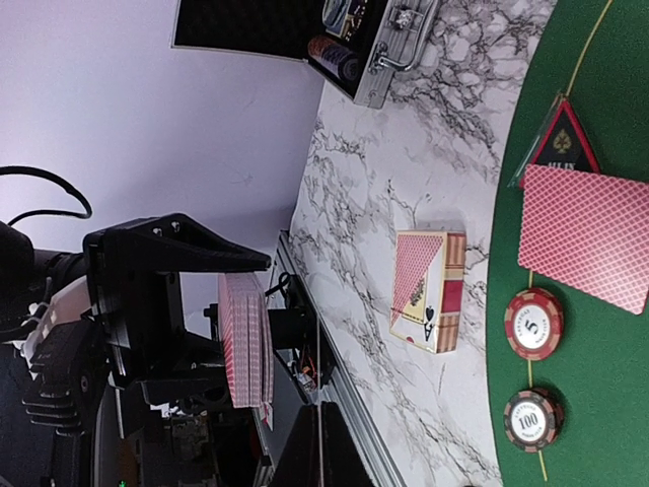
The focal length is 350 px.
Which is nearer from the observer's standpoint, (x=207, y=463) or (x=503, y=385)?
(x=503, y=385)

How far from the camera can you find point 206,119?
52.8 cm

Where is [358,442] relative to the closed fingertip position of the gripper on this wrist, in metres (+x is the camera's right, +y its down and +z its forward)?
(0.049, 0.190, 0.277)

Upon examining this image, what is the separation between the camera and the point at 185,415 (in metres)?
3.004

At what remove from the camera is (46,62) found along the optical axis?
0.373 m

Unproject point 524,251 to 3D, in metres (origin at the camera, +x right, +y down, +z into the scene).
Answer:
(0.128, 0.006, 0.188)

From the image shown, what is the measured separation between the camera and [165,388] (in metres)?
0.179

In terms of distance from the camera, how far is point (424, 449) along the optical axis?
263mm

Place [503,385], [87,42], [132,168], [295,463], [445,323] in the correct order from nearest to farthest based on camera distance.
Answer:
[295,463] < [503,385] < [445,323] < [87,42] < [132,168]

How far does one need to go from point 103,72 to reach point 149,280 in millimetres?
434

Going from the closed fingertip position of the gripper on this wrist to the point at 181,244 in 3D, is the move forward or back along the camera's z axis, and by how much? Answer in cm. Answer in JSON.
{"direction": "forward", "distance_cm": 7.5}

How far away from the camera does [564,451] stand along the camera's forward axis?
142mm

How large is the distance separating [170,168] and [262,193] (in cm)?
17.4

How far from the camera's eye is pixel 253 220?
665mm

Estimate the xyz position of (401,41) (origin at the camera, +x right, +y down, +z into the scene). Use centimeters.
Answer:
(8.3, -19.6, 29.9)

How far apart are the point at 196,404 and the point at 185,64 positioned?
9.398ft

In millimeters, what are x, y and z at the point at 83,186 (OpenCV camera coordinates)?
(-400, -94, 506)

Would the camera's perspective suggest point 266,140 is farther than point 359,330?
Yes

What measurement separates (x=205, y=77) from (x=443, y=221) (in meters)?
0.429

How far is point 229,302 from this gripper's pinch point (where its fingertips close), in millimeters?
76

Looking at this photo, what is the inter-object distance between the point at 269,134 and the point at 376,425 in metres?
0.475

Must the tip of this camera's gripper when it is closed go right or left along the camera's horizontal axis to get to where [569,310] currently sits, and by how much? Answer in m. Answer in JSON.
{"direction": "right", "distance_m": 0.141}

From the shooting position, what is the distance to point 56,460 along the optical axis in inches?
107.16

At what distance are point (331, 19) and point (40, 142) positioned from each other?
1.620 feet

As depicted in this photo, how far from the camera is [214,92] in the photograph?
0.508 meters

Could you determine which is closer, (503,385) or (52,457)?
(503,385)

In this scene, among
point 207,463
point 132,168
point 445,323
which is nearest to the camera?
point 445,323
